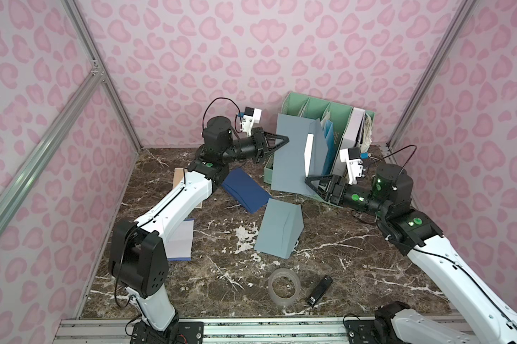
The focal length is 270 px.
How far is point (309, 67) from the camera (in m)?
0.99
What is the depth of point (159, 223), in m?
0.49
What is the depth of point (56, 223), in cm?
77.0
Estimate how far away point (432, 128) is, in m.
1.01
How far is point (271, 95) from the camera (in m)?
1.08
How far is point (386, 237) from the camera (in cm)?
53.9
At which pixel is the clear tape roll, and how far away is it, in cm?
(287, 272), 82.7 cm
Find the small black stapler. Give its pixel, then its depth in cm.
(319, 292), 79.6 cm
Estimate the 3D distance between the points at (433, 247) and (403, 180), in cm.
13.0
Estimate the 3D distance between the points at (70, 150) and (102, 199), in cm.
24.3
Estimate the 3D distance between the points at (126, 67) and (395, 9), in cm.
93.7
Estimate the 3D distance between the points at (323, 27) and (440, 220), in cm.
80.7
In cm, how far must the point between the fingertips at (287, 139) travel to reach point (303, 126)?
6.2
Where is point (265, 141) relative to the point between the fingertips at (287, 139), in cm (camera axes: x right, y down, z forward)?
-6.3, 0.8, -3.3
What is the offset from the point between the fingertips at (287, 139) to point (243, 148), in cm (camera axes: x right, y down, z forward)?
-11.9, 2.7, -4.8
